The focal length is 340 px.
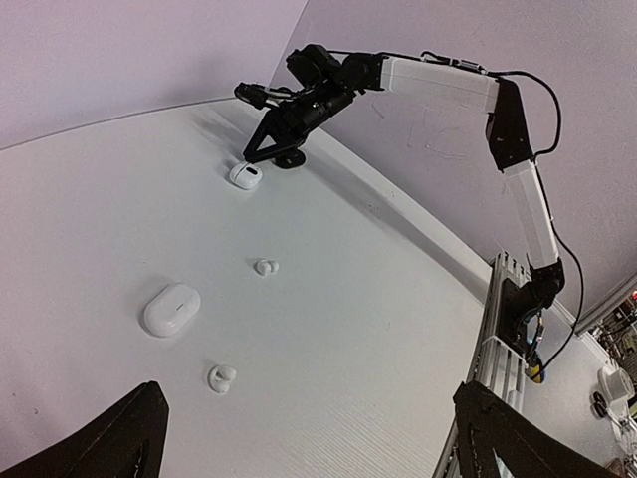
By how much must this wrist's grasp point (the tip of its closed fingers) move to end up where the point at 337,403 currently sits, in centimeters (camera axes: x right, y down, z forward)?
(3.1, 12.8, 23.5)

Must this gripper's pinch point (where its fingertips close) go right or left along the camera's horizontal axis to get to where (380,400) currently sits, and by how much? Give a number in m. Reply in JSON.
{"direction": "right", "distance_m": 0.082}

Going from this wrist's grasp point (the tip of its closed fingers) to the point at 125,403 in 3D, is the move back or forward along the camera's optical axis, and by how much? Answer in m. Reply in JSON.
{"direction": "back", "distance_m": 0.021}

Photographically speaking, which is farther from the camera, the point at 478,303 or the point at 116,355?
the point at 478,303

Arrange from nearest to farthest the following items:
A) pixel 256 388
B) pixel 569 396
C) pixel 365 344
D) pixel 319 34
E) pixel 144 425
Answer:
1. pixel 144 425
2. pixel 256 388
3. pixel 365 344
4. pixel 569 396
5. pixel 319 34

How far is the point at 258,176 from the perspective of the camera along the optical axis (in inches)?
20.51

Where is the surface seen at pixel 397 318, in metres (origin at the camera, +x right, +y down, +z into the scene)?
(0.125, 0.120, 0.458)

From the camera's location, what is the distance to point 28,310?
9.71 inches

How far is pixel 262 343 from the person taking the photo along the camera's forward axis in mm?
347

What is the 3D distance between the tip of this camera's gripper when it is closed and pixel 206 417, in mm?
225

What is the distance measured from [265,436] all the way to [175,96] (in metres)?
0.642

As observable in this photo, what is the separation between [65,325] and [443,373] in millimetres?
460

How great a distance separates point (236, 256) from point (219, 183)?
0.469ft

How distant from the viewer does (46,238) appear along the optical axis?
1.006 ft

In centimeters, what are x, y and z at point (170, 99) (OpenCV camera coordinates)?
(-28.8, -27.8, 62.8)

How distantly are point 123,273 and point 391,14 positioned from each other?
2.407ft

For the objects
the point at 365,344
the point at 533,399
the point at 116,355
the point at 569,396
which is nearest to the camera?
the point at 116,355

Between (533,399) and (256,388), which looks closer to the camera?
(256,388)

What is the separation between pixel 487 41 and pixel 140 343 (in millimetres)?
785

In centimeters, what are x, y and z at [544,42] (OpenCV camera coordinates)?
(47.7, -38.6, 49.6)

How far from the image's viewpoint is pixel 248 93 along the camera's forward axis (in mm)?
515

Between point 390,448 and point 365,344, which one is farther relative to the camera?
point 365,344

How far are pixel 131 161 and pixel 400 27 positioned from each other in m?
0.620

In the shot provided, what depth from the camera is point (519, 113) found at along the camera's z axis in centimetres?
38.8

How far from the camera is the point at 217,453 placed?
24.5 centimetres

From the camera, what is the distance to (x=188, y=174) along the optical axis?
48.6 centimetres

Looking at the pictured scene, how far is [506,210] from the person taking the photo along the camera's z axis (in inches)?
26.95
